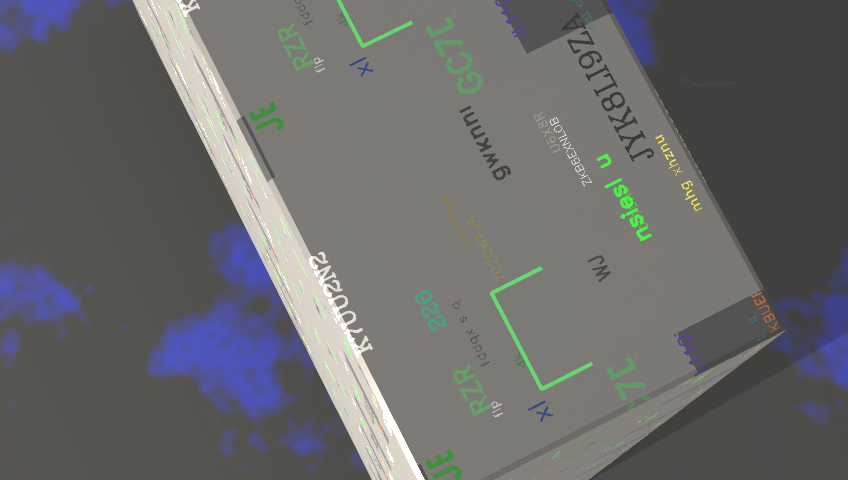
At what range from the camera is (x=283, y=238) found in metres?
0.306

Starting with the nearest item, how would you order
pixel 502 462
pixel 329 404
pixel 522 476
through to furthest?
pixel 502 462
pixel 522 476
pixel 329 404

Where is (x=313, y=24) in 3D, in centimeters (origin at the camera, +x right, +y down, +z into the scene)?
(-1.5, -3.0, 26.5)

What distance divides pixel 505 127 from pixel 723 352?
4.2cm

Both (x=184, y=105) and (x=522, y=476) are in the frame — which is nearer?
(x=522, y=476)

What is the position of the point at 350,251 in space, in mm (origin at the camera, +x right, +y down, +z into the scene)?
(-10, 2, 259)

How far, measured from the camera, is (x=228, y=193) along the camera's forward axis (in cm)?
57.9

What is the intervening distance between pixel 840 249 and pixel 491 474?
0.347 m

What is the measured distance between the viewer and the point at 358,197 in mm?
261

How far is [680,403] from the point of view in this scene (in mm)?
326

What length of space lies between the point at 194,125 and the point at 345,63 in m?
0.324

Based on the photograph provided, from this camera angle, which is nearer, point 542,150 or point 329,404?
point 542,150

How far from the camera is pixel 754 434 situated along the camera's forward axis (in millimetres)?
569

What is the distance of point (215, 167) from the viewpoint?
581mm

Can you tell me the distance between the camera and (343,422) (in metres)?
0.562

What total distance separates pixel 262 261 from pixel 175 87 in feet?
0.196

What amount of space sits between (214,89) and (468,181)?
4.6 centimetres

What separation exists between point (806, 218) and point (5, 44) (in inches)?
9.81

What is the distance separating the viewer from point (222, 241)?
57.8cm

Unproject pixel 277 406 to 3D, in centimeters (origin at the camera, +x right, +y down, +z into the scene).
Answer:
(-4.3, 4.9, 56.9)

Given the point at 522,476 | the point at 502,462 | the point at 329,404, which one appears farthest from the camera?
the point at 329,404

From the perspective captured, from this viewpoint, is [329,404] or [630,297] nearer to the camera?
[630,297]

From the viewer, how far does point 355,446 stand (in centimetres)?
56.1
